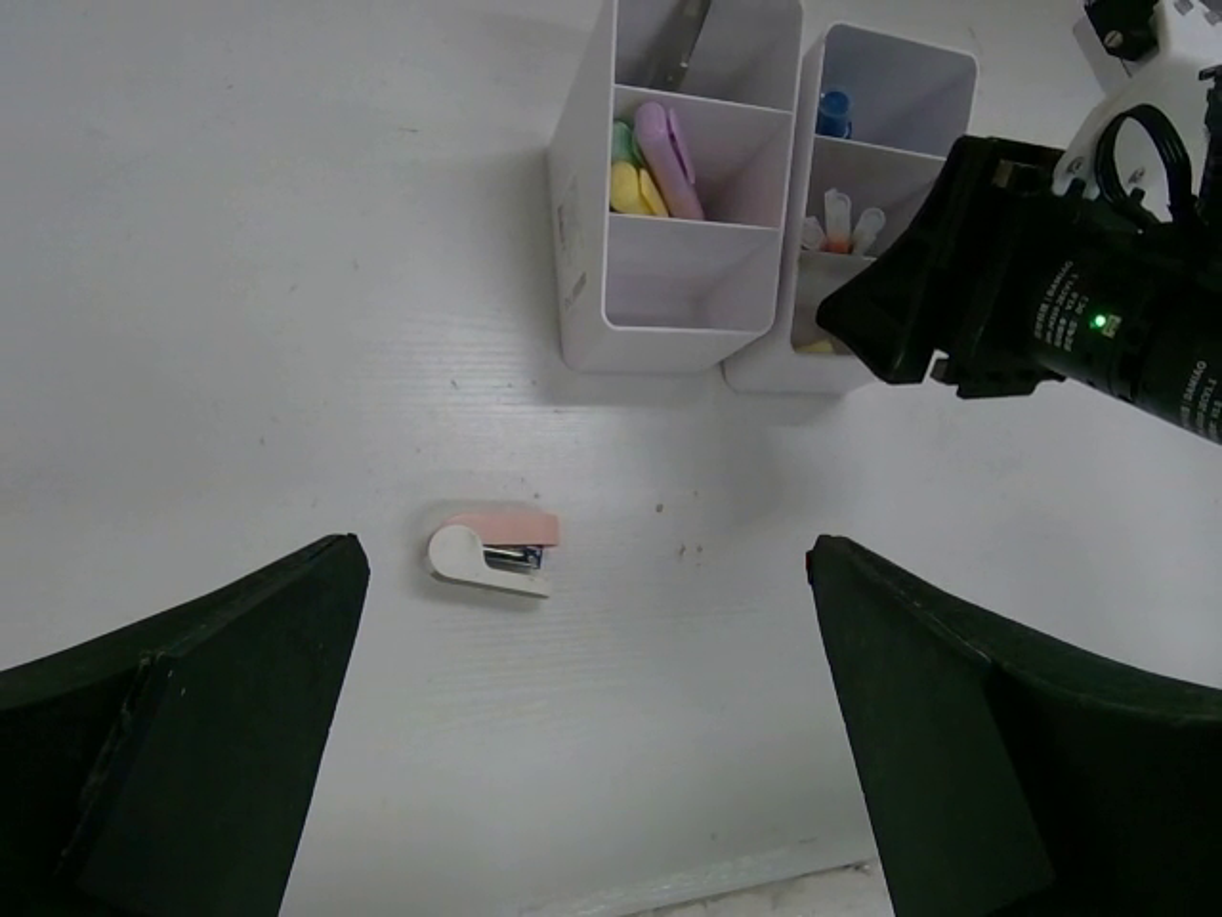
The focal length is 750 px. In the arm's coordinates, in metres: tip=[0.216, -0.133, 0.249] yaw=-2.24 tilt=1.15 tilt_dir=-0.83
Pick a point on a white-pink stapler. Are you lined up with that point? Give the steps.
White-pink stapler: at (482, 549)
Where the gripper would land if lowered straight down: (446, 610)
Error right in the image ≈ 0.012 m
Error up in the image ≈ 0.028 m
Image right, in the arm's axes = (cos(yaw), sin(yaw)) = (cos(-2.24), sin(-2.24)) = (-0.620, -0.784)
Image up, in the arm's axes = (-sin(yaw), cos(yaw)) = (0.784, -0.620)
Move = error right * image right + error up * image up = 0.012 * (-0.620, -0.784) + 0.028 * (0.784, -0.620) = (0.015, -0.027) m
Goal = tip + move = (0.216, -0.133) + (0.015, -0.027) = (0.231, -0.160) m
Distance to move = sqrt(0.015^2 + (-0.027)^2) = 0.031 m
Lined up (within 0.02 m)? 0.031 >= 0.02, so no
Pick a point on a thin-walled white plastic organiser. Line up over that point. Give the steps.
Thin-walled white plastic organiser: at (659, 295)
Where the gripper would land if lowered straight down: (446, 610)
Error right in the image ≈ 0.110 m
Error up in the image ≈ 0.177 m
Image right, in the arm's axes = (cos(yaw), sin(yaw)) = (cos(-2.24), sin(-2.24)) = (-0.620, -0.784)
Image up, in the arm's axes = (-sin(yaw), cos(yaw)) = (0.784, -0.620)
Move = error right * image right + error up * image up = 0.110 * (-0.620, -0.784) + 0.177 * (0.784, -0.620) = (0.071, -0.196) m
Goal = tip + move = (0.216, -0.133) + (0.071, -0.196) = (0.287, -0.329) m
Distance to move = sqrt(0.071^2 + (-0.196)^2) = 0.208 m
Lined up to begin with (within 0.02 m)? 0.208 >= 0.02, so no
